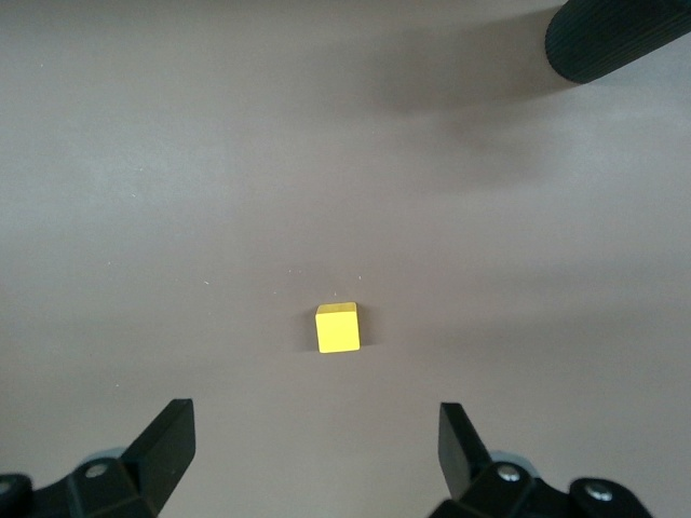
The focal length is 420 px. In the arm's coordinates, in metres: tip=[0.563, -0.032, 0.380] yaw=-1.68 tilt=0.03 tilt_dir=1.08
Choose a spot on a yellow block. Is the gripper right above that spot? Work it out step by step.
Yellow block: at (337, 318)
Spot straight below the gripper: (344, 276)
Error right in the image ≈ -0.008 m
Error up in the image ≈ -0.045 m
Image right, in the arm's axes = (cos(yaw), sin(yaw)) = (cos(-1.68), sin(-1.68)) = (-0.109, -0.994)
Image up, in the arm's axes = (-sin(yaw), cos(yaw)) = (0.994, -0.109)
Move = error right * image right + error up * image up = -0.008 * (-0.109, -0.994) + (-0.045) * (0.994, -0.109) = (-0.044, 0.013) m
Goal = tip + move = (0.563, -0.032) + (-0.044, 0.013) = (0.519, -0.019) m
Distance to move = sqrt((-0.044)^2 + 0.013^2) = 0.046 m
Lined up (within 0.02 m)? 0.046 >= 0.02, so no
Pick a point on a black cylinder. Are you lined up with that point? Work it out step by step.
Black cylinder: at (596, 37)
Spot straight below the gripper: (344, 276)
Error right in the image ≈ 0.242 m
Error up in the image ≈ 0.239 m
Image right, in the arm's axes = (cos(yaw), sin(yaw)) = (cos(-1.68), sin(-1.68)) = (-0.109, -0.994)
Image up, in the arm's axes = (-sin(yaw), cos(yaw)) = (0.994, -0.109)
Move = error right * image right + error up * image up = 0.242 * (-0.109, -0.994) + 0.239 * (0.994, -0.109) = (0.211, -0.267) m
Goal = tip + move = (0.563, -0.032) + (0.211, -0.267) = (0.774, -0.299) m
Distance to move = sqrt(0.211^2 + (-0.267)^2) = 0.340 m
Lined up (within 0.02 m)? 0.340 >= 0.02, so no
